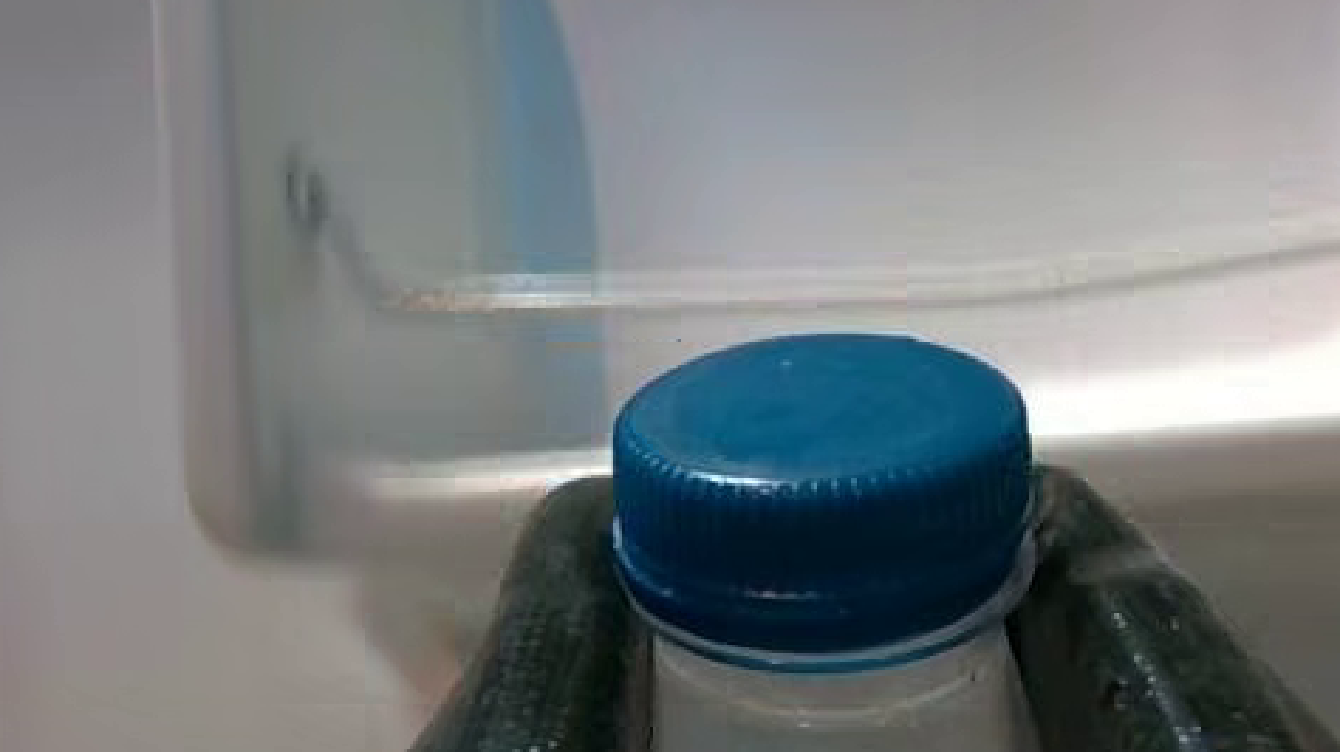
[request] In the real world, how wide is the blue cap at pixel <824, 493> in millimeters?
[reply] 28 mm.
